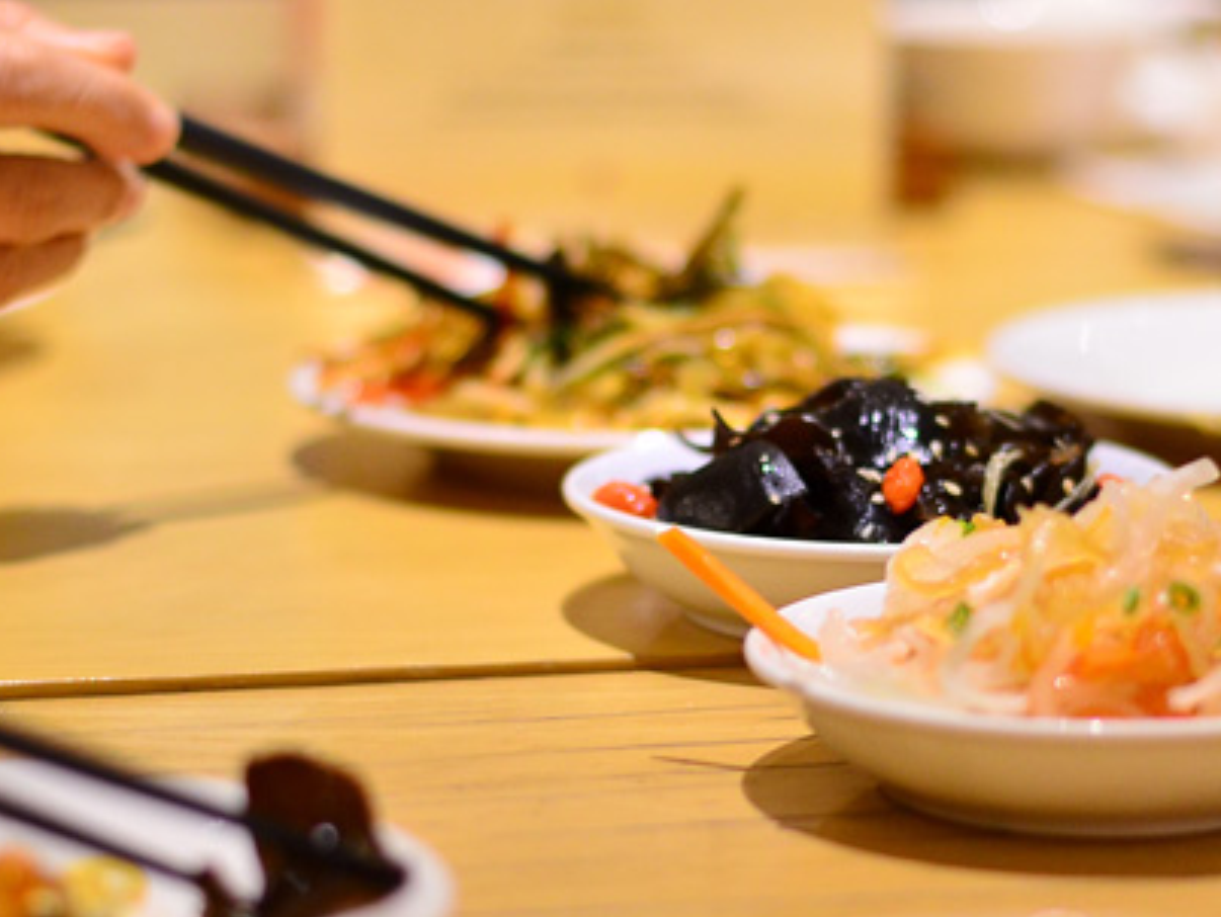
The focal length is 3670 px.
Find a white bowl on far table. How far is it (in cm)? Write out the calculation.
Pixel: (739, 551)
Opposite edges: (569, 508), (1164, 466)
Span in pixels = sqrt((1164 - 569)^2 + (508 - 466)^2) = 596 px
Real span ≈ 11.8 cm
Depth = focal length * real span / span in pixels = 3670 * 11.8 / 596 = 72.7 cm
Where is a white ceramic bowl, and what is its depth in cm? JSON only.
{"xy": [1091, 748], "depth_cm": 60.3}
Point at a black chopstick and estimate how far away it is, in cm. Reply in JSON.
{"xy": [147, 787], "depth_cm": 56.4}
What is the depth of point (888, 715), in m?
0.61
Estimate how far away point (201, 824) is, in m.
0.57
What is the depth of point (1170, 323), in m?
1.02
